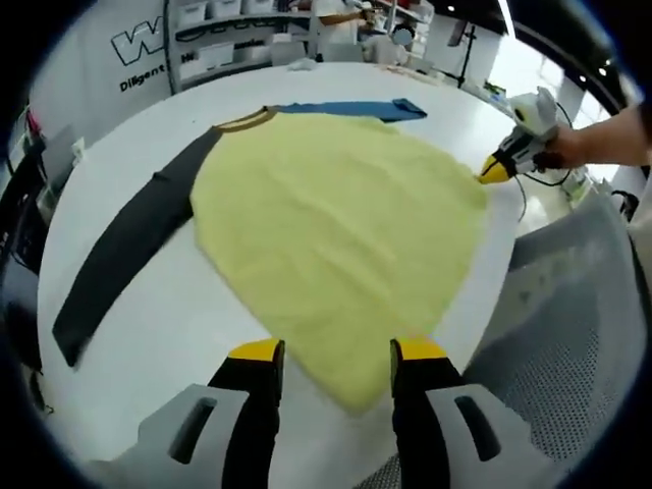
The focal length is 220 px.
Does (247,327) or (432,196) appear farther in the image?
(432,196)

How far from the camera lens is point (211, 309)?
0.475ft

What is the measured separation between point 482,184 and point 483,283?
7.65 inches

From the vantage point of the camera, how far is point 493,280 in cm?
17.9

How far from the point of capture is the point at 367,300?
0.162 m

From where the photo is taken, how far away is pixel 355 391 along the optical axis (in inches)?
4.75

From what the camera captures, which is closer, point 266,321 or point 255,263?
point 266,321

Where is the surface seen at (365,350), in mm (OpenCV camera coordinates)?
(25, 76, 138)

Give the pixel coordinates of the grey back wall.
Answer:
(76, 60)

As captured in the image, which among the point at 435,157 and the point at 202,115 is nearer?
the point at 435,157

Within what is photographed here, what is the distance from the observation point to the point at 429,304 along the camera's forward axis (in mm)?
162

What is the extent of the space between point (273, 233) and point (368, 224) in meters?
0.089

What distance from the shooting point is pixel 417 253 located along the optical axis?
19.1 cm

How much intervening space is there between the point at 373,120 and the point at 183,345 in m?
0.423

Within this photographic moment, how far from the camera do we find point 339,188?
0.760 ft

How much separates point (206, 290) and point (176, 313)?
0.112 ft

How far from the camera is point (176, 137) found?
12.33 inches

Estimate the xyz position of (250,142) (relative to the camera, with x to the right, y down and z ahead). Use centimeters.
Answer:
(-12.0, -15.2, 28.4)
